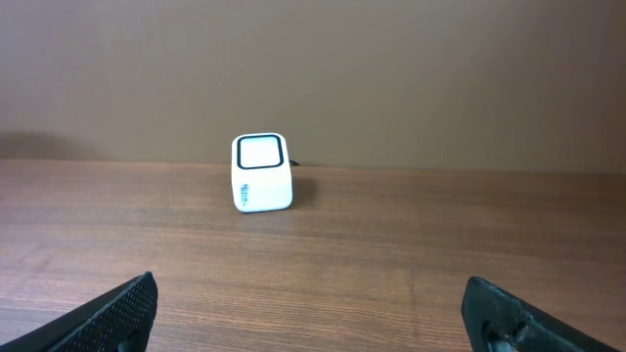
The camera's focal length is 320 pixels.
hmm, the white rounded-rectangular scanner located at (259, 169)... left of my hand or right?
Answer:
left
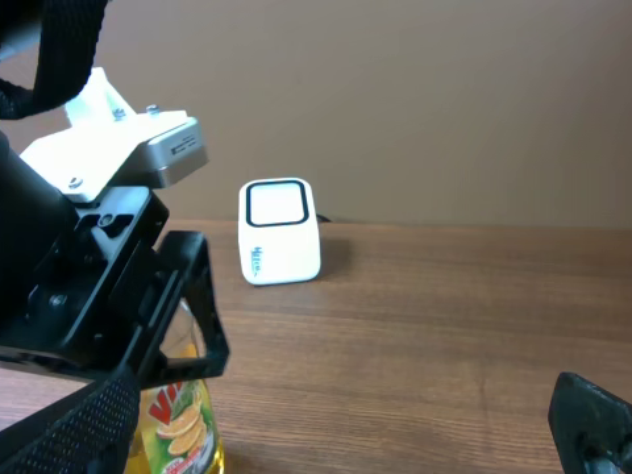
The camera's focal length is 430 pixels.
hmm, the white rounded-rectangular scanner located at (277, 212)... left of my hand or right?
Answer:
left
